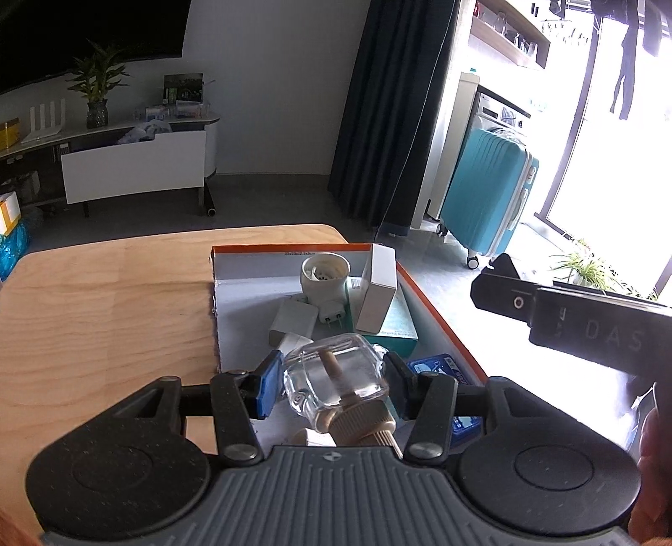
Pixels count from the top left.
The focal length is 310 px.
What's the 3D distance the white carton seen at 378,290 to the teal flat packet seen at 399,328? Give it in inches.
2.4 inches
Distance from camera: which is greater, the turquoise suitcase seen at 487,189 or the ribbed tan cap seen at 363,429?
the turquoise suitcase
Distance from camera: which is greater, the orange-edged box seen at 428,320 or the dark curtain seen at 391,109?
the dark curtain
